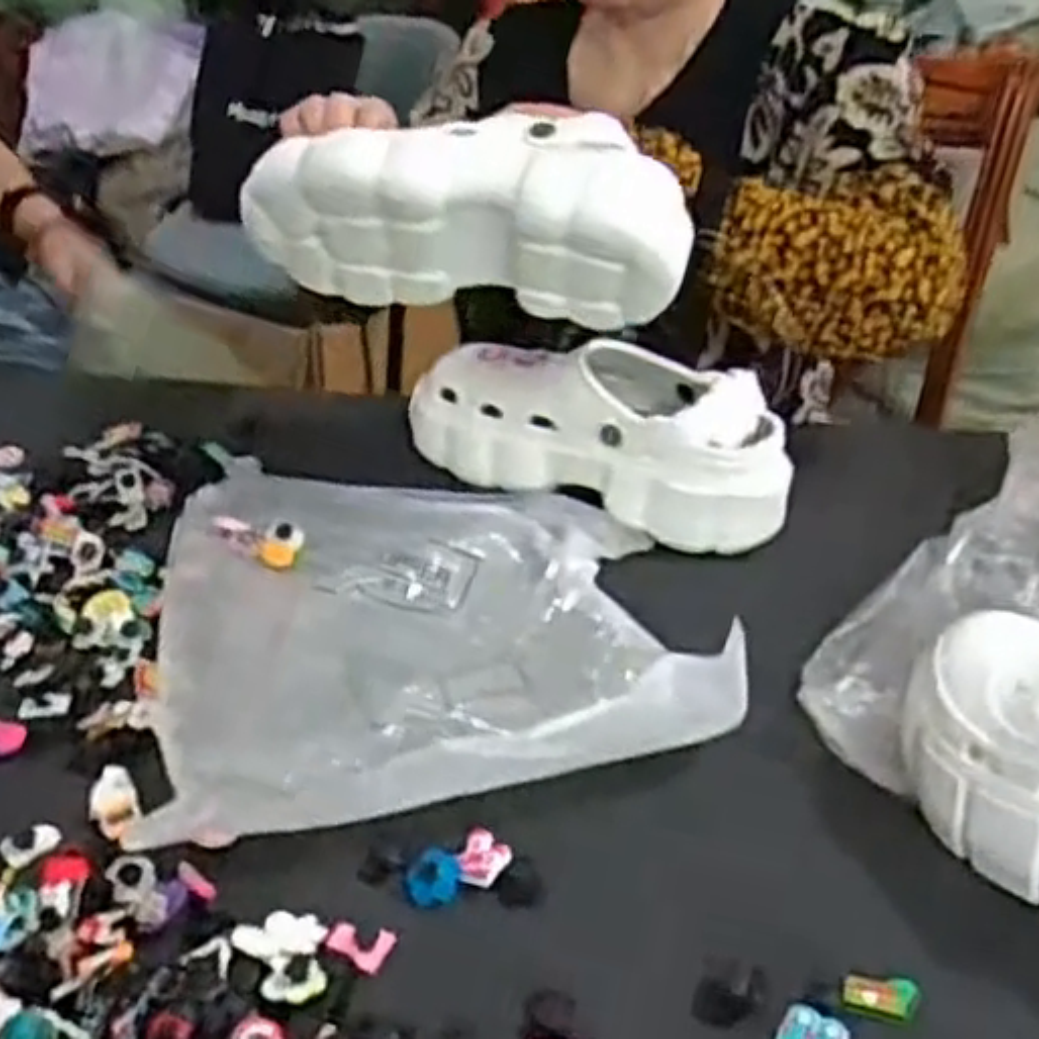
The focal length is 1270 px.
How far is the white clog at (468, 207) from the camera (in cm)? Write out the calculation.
Endpoints: (242, 184), (694, 232)
Physical size ≈ 27.7 cm
Size in pixels = √((694 - 242)² + (232 - 184)²) = 455 px
Distance from the camera = focal length × physical size / size in pixels = 1270 × 27.7 / 455 = 77.3 cm
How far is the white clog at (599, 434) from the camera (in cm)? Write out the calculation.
Endpoints: (414, 388), (794, 478)
Physical size ≈ 26.2 cm
Size in pixels = √((794 - 414)² + (478 - 388)²) = 391 px
Distance from the camera = focal length × physical size / size in pixels = 1270 × 26.2 / 391 = 85.1 cm
